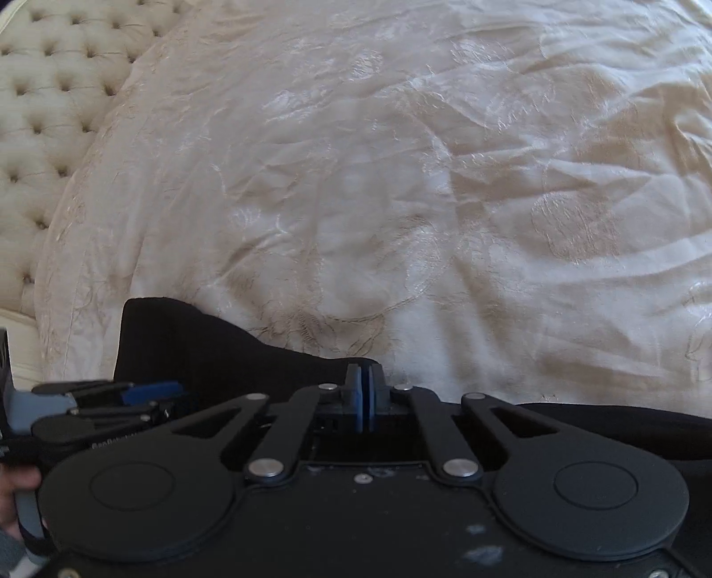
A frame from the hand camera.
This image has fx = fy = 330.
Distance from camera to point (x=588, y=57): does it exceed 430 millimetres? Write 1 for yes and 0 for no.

0

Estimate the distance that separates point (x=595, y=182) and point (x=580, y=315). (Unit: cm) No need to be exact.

My estimate is 9 centimetres.

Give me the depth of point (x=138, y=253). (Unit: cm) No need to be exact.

About 41 centimetres from the camera.

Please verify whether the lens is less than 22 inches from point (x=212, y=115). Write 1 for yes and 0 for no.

1

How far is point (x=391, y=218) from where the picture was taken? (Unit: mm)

Depth: 225 millimetres.

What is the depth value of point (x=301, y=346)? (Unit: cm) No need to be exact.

It's 24 centimetres away.

